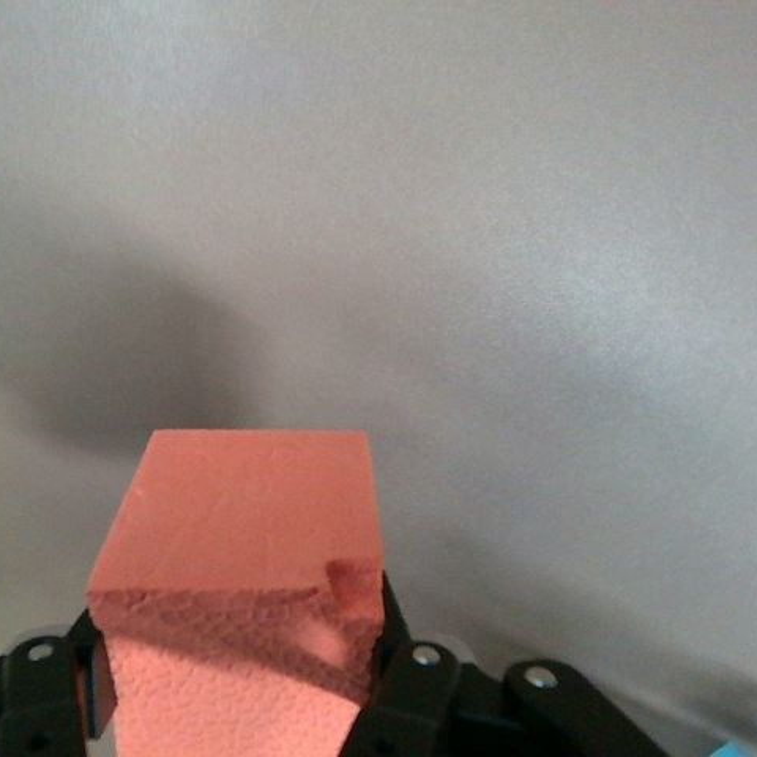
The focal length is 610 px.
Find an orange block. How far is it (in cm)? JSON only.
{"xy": [237, 582], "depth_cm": 11.7}
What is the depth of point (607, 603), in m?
0.276
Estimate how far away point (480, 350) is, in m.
0.234
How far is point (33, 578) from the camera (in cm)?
27.5
